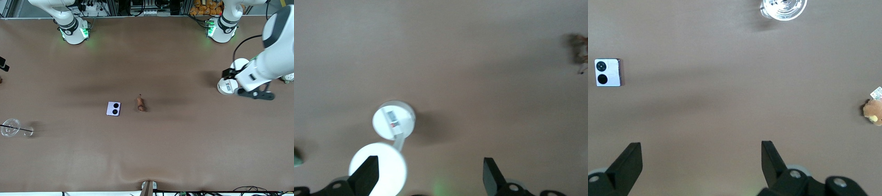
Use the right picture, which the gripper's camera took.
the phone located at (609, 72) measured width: 83mm
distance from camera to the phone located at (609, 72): 622mm
